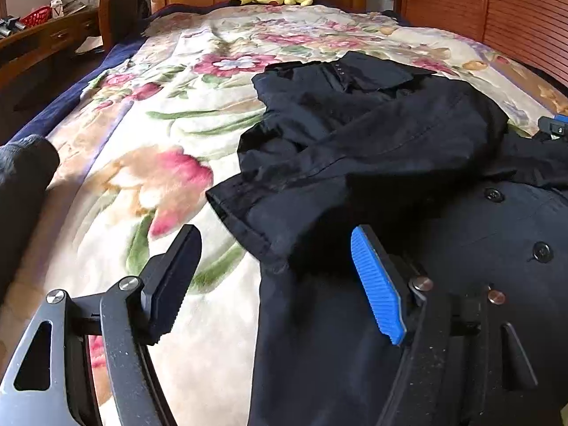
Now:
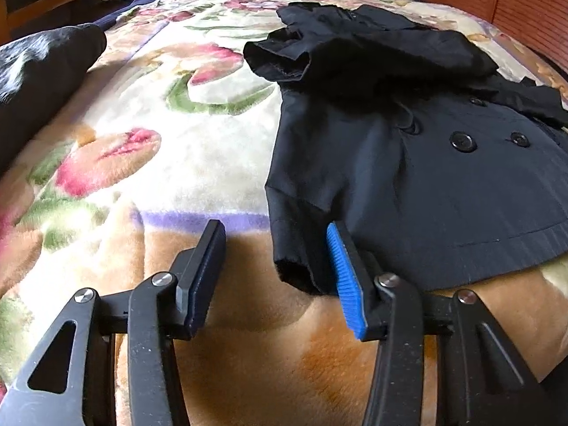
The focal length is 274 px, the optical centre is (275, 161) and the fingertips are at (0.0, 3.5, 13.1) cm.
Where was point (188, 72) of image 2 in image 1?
[148, 212]
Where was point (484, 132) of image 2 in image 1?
[503, 256]
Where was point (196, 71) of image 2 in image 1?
[156, 212]
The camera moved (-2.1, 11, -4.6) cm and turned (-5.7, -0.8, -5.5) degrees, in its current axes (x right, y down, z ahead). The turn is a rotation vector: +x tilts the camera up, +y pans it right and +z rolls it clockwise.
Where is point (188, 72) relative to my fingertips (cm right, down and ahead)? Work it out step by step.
Same point in image 1: (148, 212)
Lens distortion: too large to triangulate
Depth: about 28.1 cm
Right of the camera: about -9.6 cm
Down from the camera: about -9.9 cm
From the fingertips = (right, down, depth) - fingertips = (-9.6, -9.9, 28.1) - (0.0, 3.5, 13.1) = (-9.6, -13.4, 15.0) cm
Between the fingers? no
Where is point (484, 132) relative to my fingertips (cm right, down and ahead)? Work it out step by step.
Same point in image 1: (503, 256)
Lens distortion: too large to triangulate
Depth: about 20.5 cm
Right of the camera: about 20.2 cm
Down from the camera: about -2.8 cm
From the fingertips = (right, down, depth) - fingertips = (20.2, -2.8, 20.5) - (0.0, 3.5, 13.1) = (20.2, -6.3, 7.4) cm
Between the fingers? no
